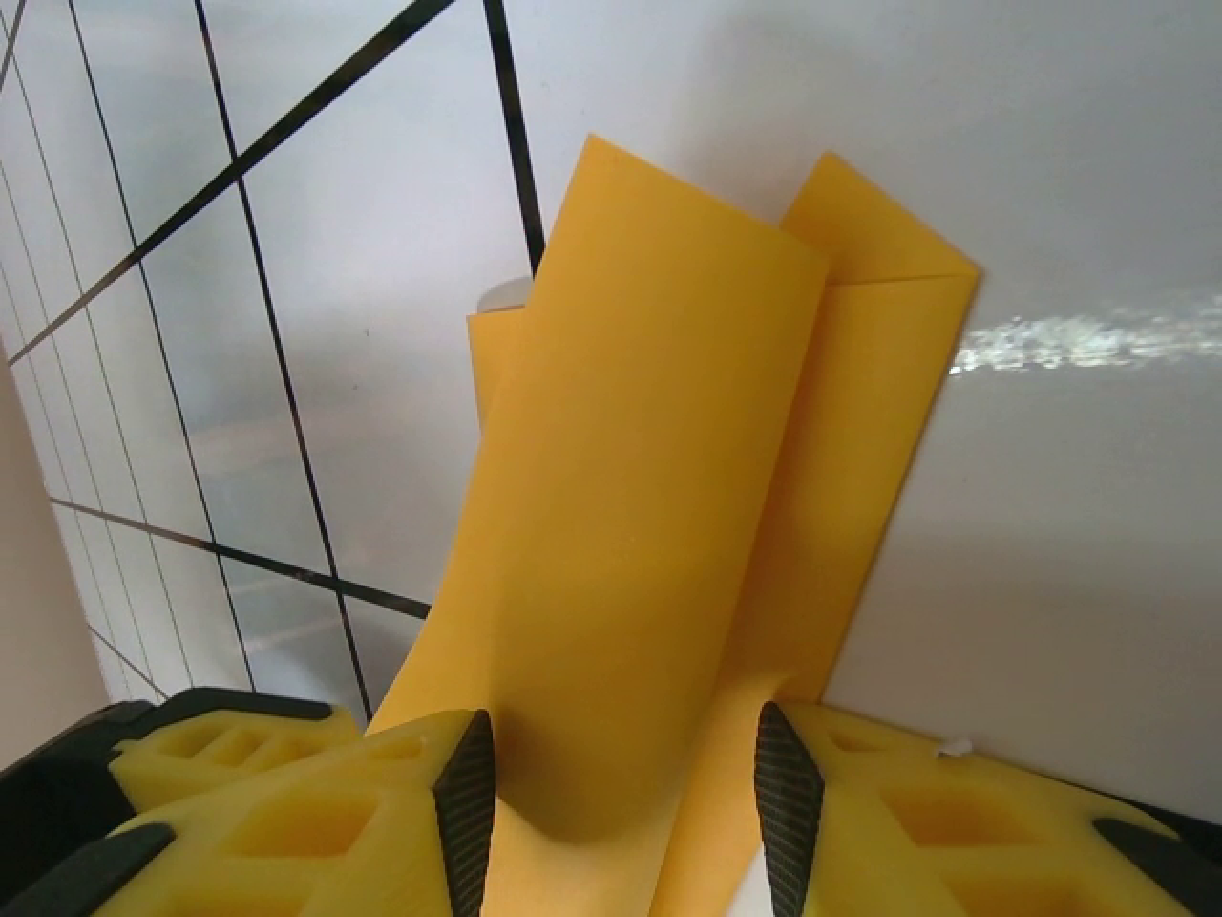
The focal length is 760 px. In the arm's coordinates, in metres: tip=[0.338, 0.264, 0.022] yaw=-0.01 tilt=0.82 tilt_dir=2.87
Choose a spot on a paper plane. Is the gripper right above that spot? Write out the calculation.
Paper plane: pixel (648, 478)
Where the gripper would land: (627, 745)
Gap right in the image ≈ 0.005 m
Gap up in the image ≈ 0.035 m
Image right, in the arm's axes = (cos(yaw), sin(yaw)) = (cos(-0.01), sin(-0.01)) = (1.000, -0.010)
Image up, in the arm's axes = (-sin(yaw), cos(yaw)) = (0.010, 1.000)
Move = gap right × image right + gap up × image up = 0.005 × (1.000, -0.010) + 0.035 × (0.010, 1.000) = (0.005, 0.035) m
Target = tip + move = (0.338, 0.264) + (0.005, 0.035) = (0.343, 0.299) m
Length of the move = √(0.005² + 0.035²) = 0.035 m
Lined up (within 0.02 m)? 0.035 ≥ 0.02, so no
